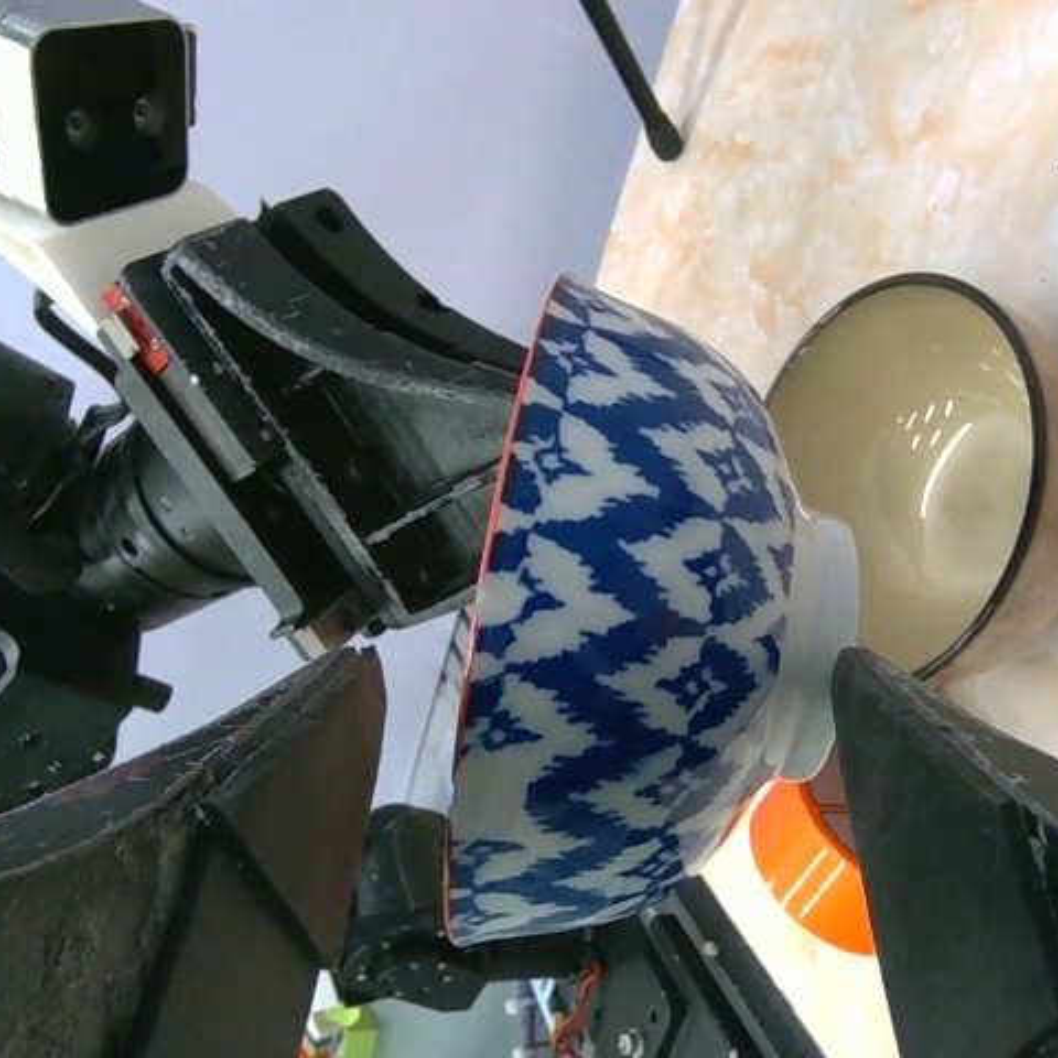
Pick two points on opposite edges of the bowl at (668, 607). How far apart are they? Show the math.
Physical span ≈ 8.7 cm
Edge pixels: (610, 920), (713, 352)
Span in pixels = sqrt((713 - 610)^2 + (920 - 352)^2) = 577 px
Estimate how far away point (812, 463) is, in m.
0.345
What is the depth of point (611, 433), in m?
0.125
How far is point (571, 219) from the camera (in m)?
0.670
